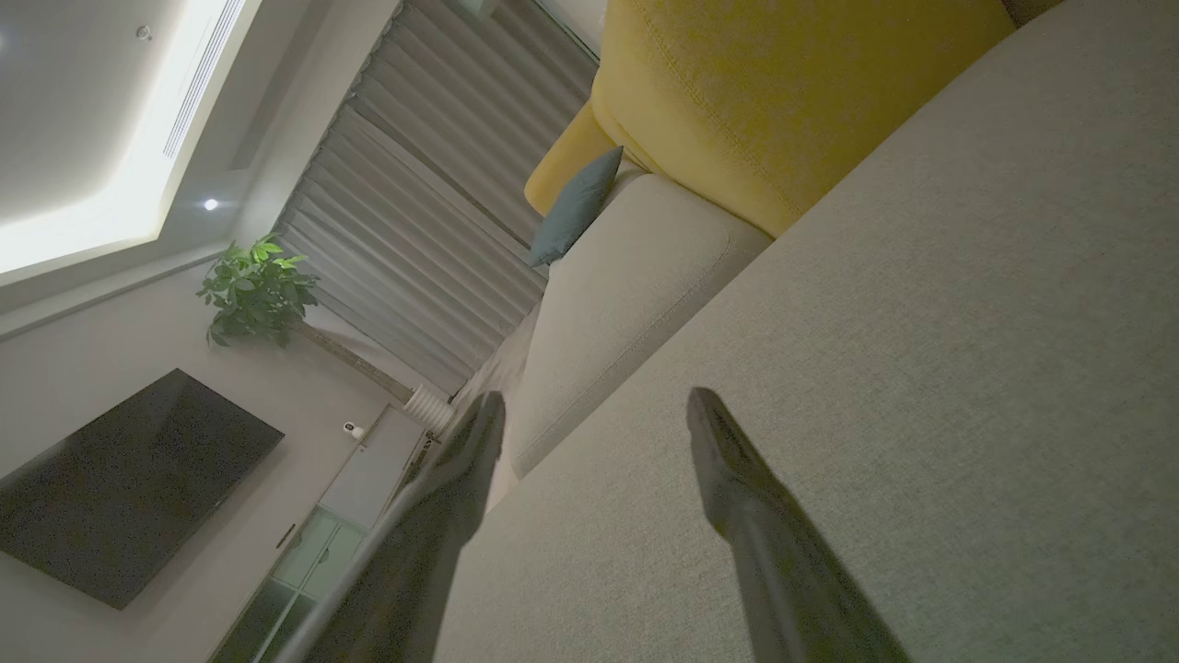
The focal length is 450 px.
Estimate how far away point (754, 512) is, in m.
0.07
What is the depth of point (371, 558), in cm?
6.6
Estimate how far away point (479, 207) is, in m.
3.72
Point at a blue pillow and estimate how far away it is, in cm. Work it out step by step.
Pixel: (575, 210)
Edge pixels: (537, 265), (615, 148)
Apparent size = √((615 - 537)² + (265 - 148)²) = 141 px
Physical size ≈ 54.2 cm
Depth = focal length × physical size / apparent size = 450 × 54.2 / 141 = 173.0 cm
